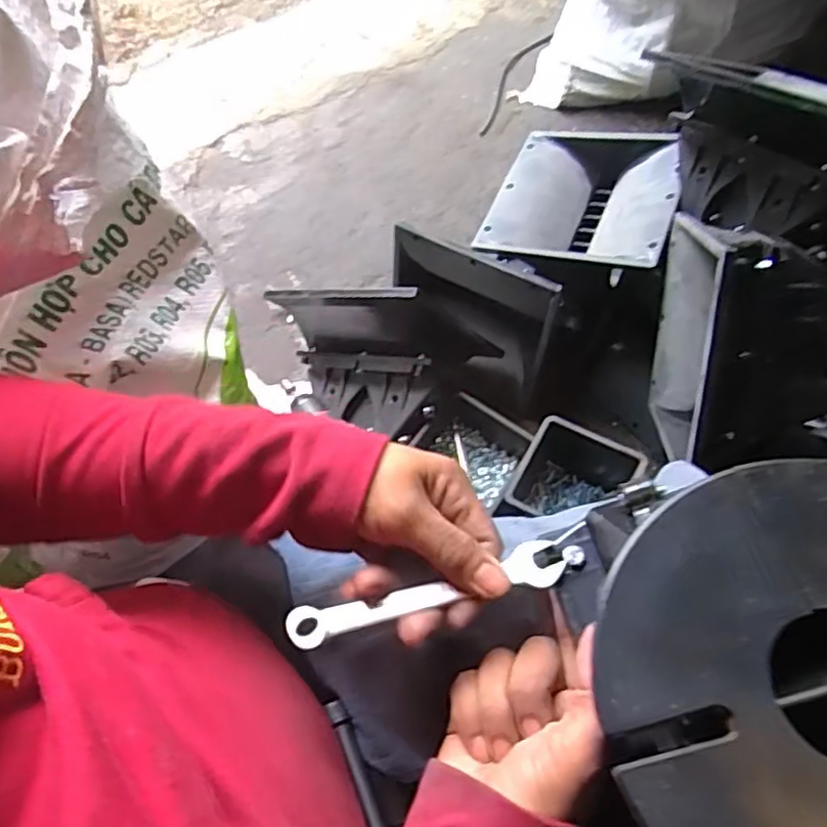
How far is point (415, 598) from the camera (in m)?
0.322
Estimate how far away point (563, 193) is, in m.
0.853
